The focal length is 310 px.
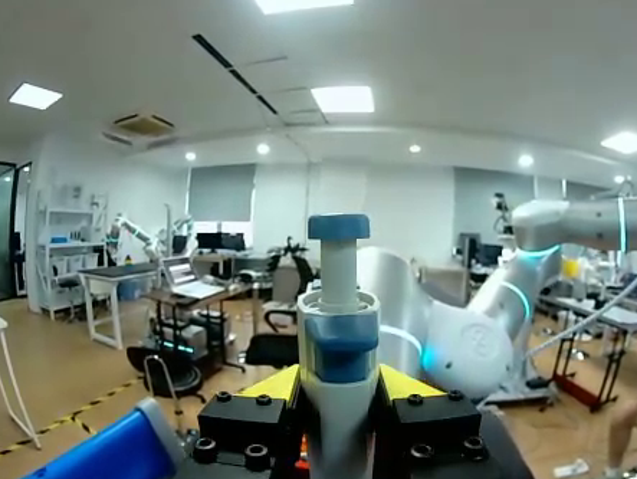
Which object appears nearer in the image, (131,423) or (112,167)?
(131,423)

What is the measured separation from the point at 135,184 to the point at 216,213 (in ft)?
5.79

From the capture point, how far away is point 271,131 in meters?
3.90

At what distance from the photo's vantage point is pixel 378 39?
1.88 metres

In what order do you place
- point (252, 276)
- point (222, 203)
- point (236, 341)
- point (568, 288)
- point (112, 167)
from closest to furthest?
1. point (252, 276)
2. point (236, 341)
3. point (568, 288)
4. point (112, 167)
5. point (222, 203)

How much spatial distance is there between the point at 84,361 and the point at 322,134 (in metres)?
3.87

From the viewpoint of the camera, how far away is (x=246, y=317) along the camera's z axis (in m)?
4.01

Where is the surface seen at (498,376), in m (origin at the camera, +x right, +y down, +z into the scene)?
(0.179, 0.136, 0.245)

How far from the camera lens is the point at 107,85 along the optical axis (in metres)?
2.21

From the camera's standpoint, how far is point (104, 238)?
13.288 feet

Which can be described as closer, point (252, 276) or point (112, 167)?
point (252, 276)

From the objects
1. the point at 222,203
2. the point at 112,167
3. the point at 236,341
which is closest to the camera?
the point at 236,341

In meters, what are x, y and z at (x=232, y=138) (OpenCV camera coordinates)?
(-1.231, -1.430, 4.056)

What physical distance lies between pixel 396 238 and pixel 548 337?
9.935 ft

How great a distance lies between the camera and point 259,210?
570.8cm

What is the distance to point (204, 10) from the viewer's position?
4.878 feet

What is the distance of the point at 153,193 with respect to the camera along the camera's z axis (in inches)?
206.15

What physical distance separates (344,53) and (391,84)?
66.7 cm

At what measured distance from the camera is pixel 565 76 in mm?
1656

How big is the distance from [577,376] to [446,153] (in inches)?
143.43

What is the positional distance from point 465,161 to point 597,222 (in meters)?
4.88

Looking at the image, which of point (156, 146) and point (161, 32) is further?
point (156, 146)

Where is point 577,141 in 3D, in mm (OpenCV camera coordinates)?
(3406, -1370, 2821)
